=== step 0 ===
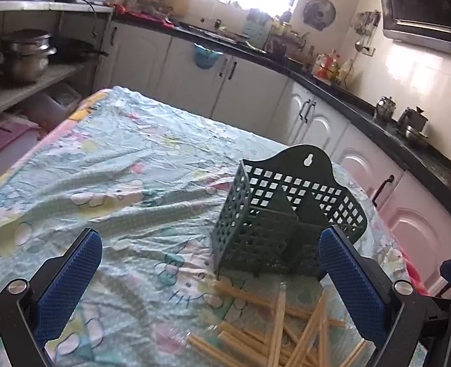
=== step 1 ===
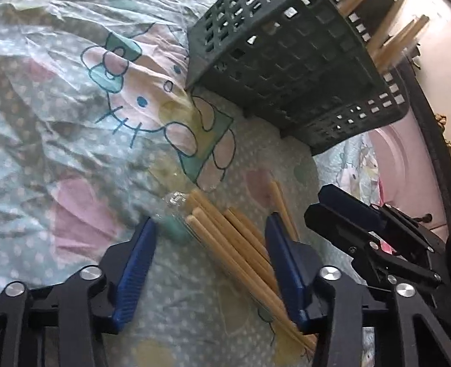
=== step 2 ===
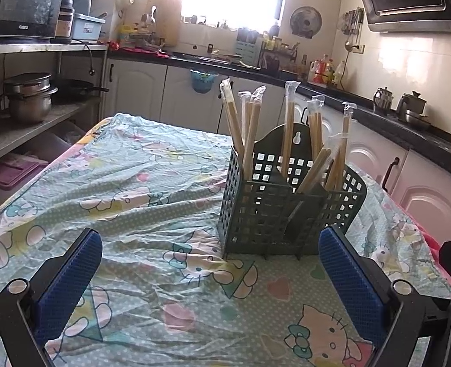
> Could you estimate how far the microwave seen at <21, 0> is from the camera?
52 cm
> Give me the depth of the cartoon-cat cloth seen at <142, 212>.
35 cm
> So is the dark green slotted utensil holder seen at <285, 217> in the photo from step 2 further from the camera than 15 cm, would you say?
Yep
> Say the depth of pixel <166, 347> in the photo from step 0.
21 cm
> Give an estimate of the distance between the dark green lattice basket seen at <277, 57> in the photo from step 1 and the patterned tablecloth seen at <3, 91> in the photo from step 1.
15 cm
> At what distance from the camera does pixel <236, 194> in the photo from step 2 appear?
29 cm
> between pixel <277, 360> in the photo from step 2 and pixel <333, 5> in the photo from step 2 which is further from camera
Pixel <333, 5> in the photo from step 2
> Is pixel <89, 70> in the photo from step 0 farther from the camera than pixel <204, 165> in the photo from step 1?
Yep
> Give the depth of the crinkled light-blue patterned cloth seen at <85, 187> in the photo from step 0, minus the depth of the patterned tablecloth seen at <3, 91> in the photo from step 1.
26 cm
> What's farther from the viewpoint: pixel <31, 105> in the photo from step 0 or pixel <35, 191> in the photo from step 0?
Pixel <31, 105> in the photo from step 0
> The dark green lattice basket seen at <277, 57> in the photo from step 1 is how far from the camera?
15 cm
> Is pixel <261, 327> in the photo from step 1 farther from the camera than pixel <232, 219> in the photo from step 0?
Nope
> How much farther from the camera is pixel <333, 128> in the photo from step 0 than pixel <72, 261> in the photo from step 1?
101 cm
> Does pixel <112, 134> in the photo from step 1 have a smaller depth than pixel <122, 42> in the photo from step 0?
Yep
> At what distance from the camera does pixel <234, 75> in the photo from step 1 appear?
17 cm
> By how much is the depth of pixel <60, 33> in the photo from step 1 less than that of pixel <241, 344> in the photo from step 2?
11 cm
